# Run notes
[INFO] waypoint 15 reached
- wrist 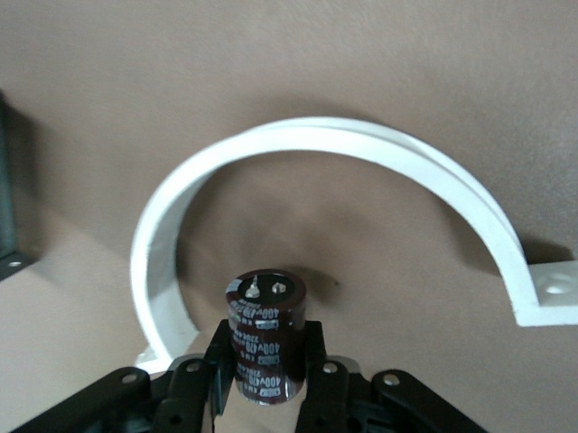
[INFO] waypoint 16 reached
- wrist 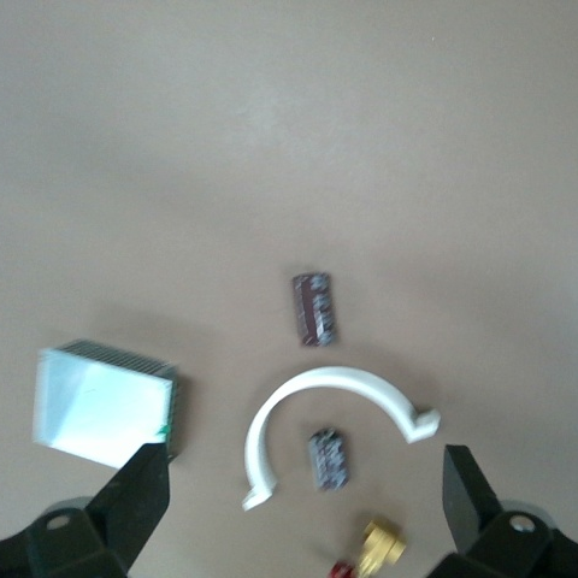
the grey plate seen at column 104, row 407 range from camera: 43.3 centimeters
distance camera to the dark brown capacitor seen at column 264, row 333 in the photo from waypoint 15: 12.6 centimeters
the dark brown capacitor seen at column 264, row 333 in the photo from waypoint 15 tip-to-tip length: 5.3 centimeters
